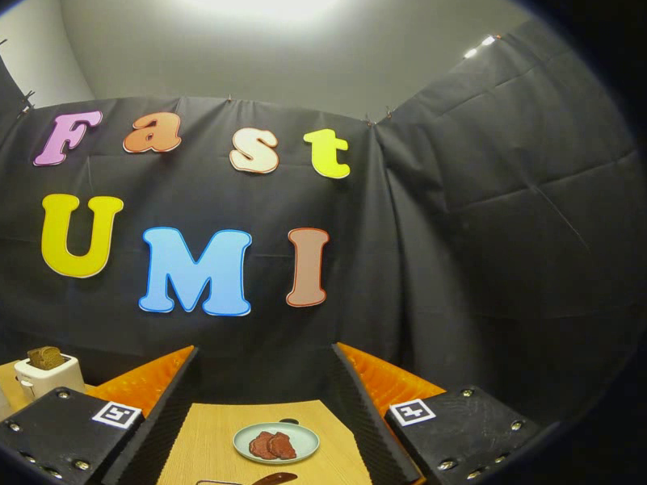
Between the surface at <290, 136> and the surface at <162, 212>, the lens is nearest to the surface at <162, 212>.
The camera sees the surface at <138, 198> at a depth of seventy-one centimetres.
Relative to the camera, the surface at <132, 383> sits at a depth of eight centimetres.
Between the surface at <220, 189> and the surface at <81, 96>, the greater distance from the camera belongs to the surface at <81, 96>.
